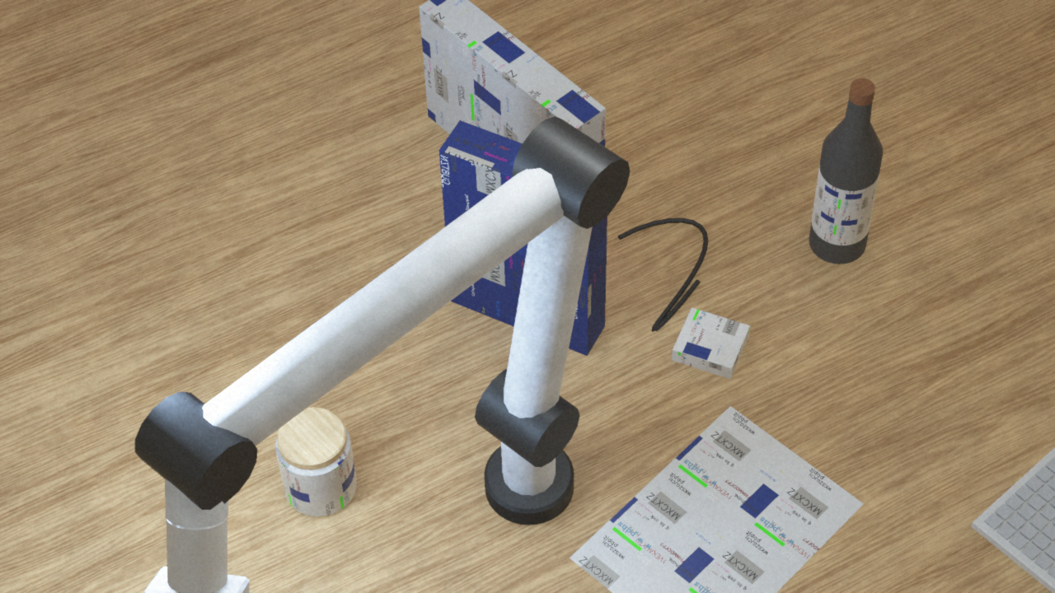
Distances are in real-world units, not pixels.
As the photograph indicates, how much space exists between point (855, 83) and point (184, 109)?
96.6 cm

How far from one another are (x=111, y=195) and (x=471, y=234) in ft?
2.926

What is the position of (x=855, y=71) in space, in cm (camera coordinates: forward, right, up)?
(296.1, 46.4, 31.9)

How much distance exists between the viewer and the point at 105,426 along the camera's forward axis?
2621mm

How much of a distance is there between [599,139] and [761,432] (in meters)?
0.427

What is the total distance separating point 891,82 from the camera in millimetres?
2947

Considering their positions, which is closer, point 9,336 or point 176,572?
point 176,572

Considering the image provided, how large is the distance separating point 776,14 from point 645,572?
0.945m

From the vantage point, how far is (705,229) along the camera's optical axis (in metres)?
2.788

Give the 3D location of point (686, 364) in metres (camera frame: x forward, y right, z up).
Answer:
(2.659, 0.202, -0.086)

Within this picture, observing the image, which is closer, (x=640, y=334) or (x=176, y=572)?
(x=176, y=572)

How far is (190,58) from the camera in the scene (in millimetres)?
2998

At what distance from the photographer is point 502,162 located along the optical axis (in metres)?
2.473

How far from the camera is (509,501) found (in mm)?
2504

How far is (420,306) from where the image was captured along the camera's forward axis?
2108 millimetres

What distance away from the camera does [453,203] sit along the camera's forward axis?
2.557 meters

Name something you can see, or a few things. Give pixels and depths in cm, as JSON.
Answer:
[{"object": "box", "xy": [710, 343], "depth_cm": 265.1}]

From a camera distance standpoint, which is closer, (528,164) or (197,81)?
(528,164)
